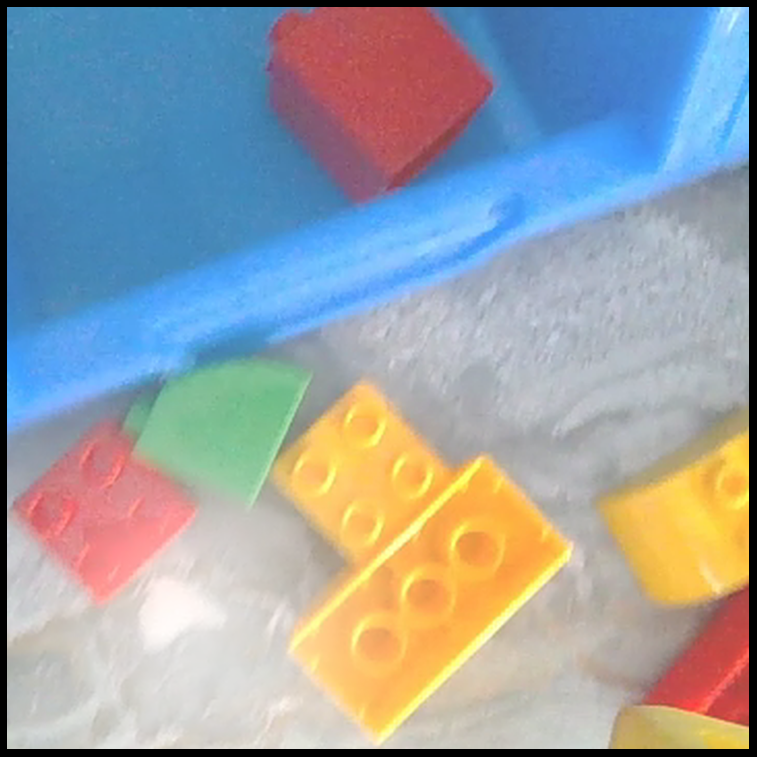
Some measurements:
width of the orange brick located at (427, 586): 3.3 centimetres
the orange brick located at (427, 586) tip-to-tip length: 6.4 centimetres
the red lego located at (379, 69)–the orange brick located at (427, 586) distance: 11.6 centimetres
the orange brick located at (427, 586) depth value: 19.2 centimetres
